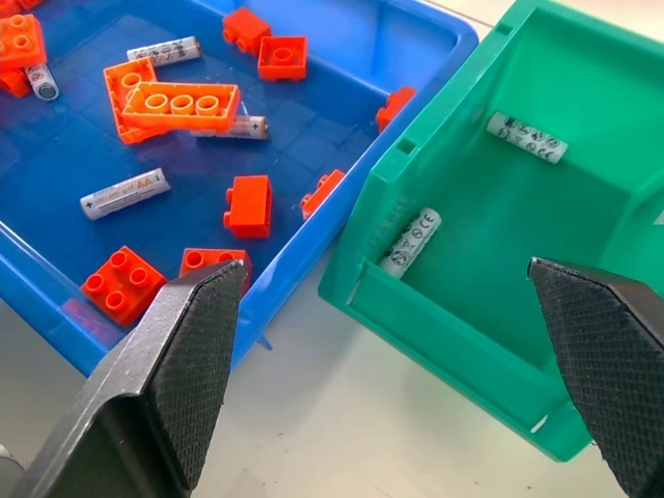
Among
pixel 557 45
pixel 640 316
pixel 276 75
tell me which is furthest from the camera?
pixel 276 75

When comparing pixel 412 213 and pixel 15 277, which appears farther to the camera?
pixel 412 213

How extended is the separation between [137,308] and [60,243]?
7.0 centimetres

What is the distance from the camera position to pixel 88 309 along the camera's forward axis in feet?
0.593

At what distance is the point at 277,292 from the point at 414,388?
86mm

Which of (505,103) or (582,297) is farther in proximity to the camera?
(505,103)

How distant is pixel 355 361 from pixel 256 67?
0.206 m

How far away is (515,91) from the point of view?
0.234 meters

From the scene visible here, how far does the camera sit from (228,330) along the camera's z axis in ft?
0.297

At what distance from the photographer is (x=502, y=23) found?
7.78 inches

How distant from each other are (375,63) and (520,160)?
0.109 m

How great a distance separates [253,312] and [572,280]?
0.098 m

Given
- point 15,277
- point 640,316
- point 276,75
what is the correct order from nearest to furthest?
point 640,316
point 15,277
point 276,75

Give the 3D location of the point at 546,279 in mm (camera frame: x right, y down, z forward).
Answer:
(52, 7, 96)

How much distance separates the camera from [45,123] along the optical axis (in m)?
0.259

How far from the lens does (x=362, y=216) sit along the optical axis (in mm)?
165

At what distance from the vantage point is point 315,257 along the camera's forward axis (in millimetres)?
158

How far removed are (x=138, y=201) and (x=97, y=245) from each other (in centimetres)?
3.2

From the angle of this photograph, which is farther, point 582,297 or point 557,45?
point 557,45

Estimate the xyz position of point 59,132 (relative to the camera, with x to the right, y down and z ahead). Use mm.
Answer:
(-169, -74, 257)

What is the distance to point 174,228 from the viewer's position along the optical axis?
0.740 ft

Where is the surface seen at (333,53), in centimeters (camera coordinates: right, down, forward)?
(0.4, -12.8, 26.7)

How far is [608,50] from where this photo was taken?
0.193 meters
